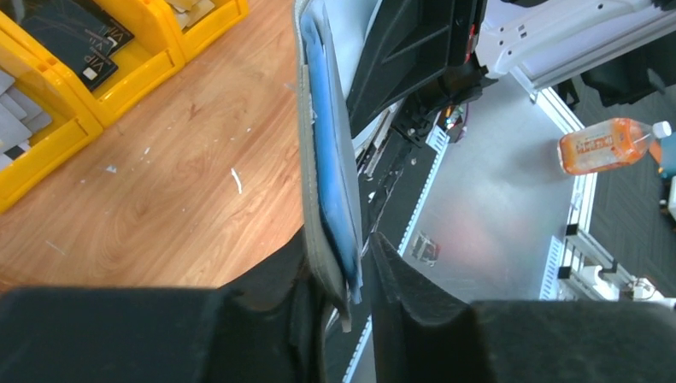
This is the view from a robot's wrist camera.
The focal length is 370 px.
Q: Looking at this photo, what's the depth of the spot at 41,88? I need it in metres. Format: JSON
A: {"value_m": 0.352}
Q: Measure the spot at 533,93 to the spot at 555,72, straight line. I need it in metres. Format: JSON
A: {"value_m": 0.065}
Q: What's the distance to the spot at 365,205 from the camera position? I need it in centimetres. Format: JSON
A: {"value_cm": 55.9}
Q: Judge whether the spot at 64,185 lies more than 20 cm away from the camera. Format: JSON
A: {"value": true}
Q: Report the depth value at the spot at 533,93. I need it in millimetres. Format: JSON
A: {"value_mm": 868}
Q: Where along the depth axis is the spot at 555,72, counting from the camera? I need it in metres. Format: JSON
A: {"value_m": 0.824}
